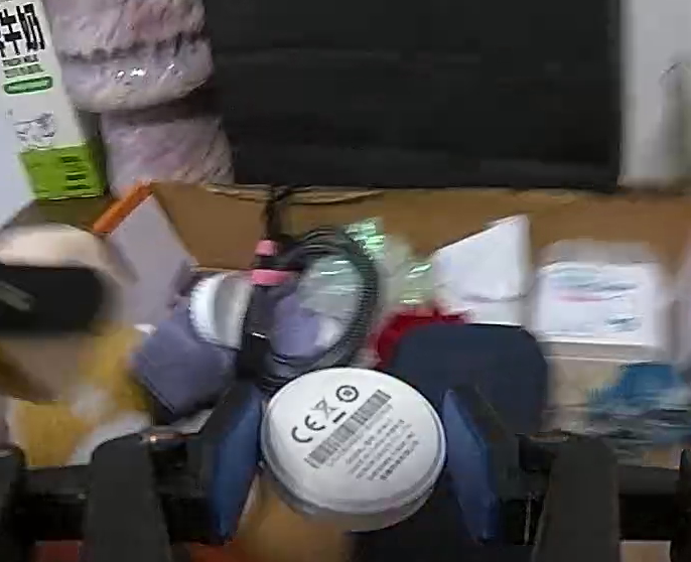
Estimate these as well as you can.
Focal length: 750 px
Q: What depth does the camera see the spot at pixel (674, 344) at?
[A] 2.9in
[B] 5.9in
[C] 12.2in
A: C
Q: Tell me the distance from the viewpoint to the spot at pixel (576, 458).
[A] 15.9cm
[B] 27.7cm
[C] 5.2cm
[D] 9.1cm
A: D
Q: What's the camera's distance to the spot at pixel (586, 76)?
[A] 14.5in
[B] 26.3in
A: A
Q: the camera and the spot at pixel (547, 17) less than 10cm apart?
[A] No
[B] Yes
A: A
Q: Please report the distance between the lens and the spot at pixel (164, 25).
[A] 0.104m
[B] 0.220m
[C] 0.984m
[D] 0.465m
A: D
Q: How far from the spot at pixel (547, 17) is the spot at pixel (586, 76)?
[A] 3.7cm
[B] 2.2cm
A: A
